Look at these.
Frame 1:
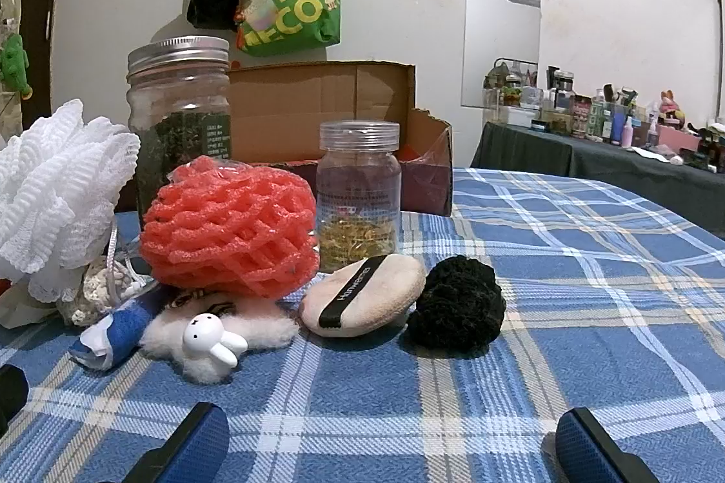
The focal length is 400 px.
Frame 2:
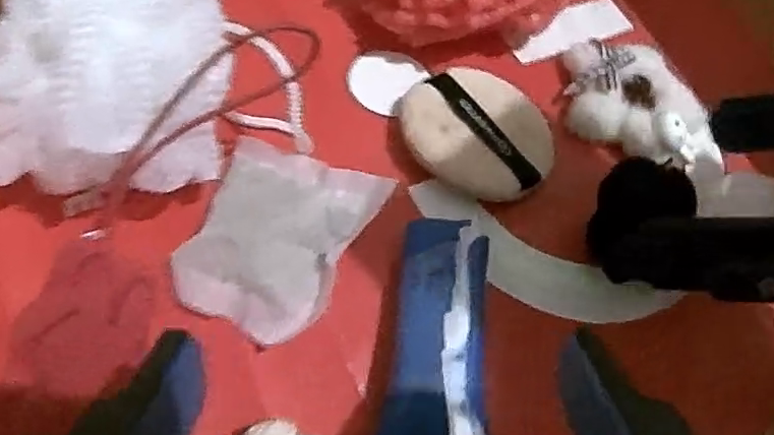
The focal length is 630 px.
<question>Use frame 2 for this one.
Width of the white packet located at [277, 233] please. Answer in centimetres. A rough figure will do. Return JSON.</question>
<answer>{"answer_cm": 4}</answer>
